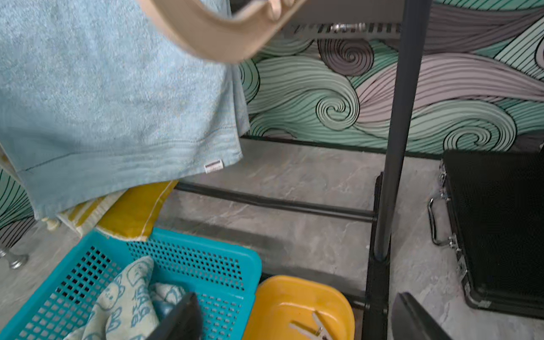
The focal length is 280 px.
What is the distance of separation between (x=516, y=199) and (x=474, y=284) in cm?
19.6

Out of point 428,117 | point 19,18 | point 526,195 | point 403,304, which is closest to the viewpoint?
point 403,304

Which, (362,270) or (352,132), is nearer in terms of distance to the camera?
(362,270)

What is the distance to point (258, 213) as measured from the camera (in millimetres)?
655

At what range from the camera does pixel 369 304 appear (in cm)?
45.8

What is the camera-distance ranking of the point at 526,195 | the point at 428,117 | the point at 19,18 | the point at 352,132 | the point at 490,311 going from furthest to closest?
the point at 352,132 > the point at 428,117 > the point at 526,195 > the point at 490,311 > the point at 19,18

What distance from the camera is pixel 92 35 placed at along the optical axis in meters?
0.34

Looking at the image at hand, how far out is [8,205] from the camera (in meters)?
0.75

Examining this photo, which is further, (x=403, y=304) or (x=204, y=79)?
(x=204, y=79)

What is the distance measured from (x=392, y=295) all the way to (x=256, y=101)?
0.55 meters

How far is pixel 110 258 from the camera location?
61.0 centimetres

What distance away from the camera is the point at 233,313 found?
0.52 m

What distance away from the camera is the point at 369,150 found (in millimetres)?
755

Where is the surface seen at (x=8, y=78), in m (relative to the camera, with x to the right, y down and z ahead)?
(-0.292, -0.097, 0.333)

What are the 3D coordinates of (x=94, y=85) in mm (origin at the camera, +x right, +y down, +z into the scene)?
(-226, -102, 375)

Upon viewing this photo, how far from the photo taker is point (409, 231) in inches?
22.16

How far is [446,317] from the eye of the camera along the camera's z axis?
45.8cm

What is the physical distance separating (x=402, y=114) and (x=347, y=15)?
0.21 meters

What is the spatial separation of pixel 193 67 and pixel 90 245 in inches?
15.69

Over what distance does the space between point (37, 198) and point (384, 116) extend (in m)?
0.67

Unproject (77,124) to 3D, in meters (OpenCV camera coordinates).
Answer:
(-0.256, -0.058, 0.393)

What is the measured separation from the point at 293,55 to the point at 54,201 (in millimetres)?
527
